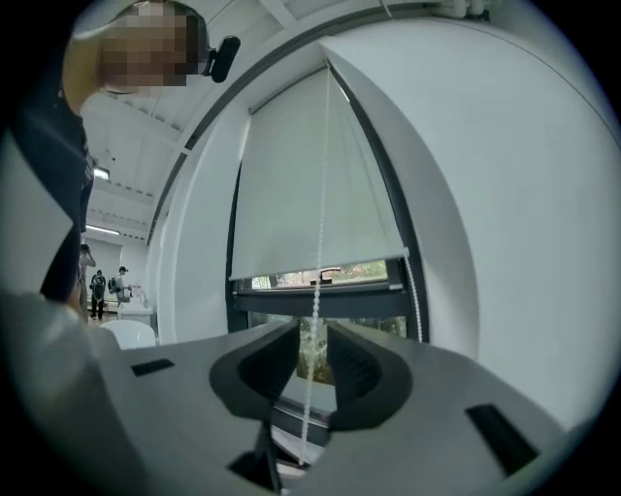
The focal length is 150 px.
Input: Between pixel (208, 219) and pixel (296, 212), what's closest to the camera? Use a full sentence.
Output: Comparing pixel (208, 219) with pixel (296, 212), the nearer to the camera is pixel (296, 212).
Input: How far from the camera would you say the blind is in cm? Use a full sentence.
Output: The blind sits 55 cm from the camera.
